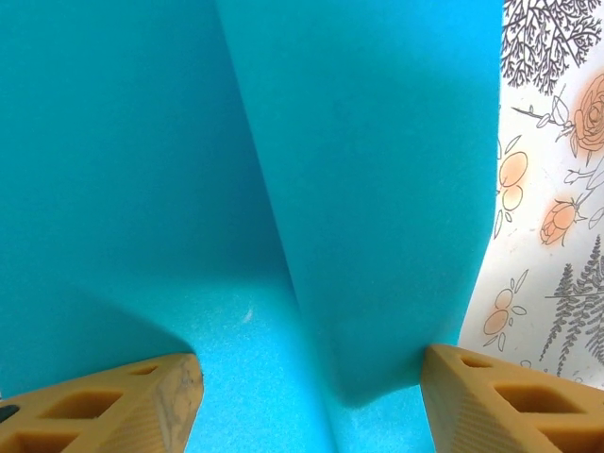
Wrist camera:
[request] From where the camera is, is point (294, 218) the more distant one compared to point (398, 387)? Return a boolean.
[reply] false
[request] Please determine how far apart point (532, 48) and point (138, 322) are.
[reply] 12.7 cm
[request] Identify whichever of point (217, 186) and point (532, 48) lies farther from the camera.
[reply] point (532, 48)
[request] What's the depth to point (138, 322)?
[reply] 8.0 cm
